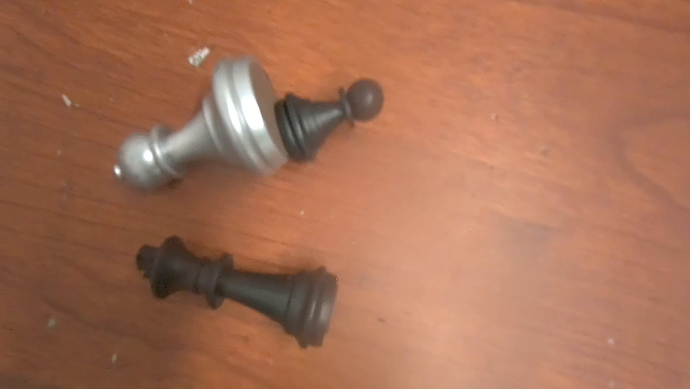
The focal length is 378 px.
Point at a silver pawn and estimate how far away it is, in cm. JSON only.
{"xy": [212, 128], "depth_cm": 8.3}
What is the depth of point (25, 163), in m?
0.101
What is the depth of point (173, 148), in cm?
8.9
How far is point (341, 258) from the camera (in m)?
0.100
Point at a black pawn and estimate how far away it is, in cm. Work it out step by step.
Location: (323, 114)
Edge pixels: (280, 131), (379, 112)
Size in pixels = sqrt((379 - 280)^2 + (131 - 112)^2) = 101 px
True size: about 2.5 cm
Depth = focal length * true size / size in pixels = 378 * 2.5 / 101 = 9.4 cm
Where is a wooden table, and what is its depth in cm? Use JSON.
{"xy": [551, 175], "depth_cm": 10.0}
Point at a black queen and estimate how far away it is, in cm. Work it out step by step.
Location: (240, 290)
Edge pixels: (140, 270), (333, 312)
Size in pixels = sqrt((333 - 140)^2 + (312 - 270)^2) = 198 px
True size: about 5.0 cm
Depth = focal length * true size / size in pixels = 378 * 5.0 / 198 = 9.5 cm
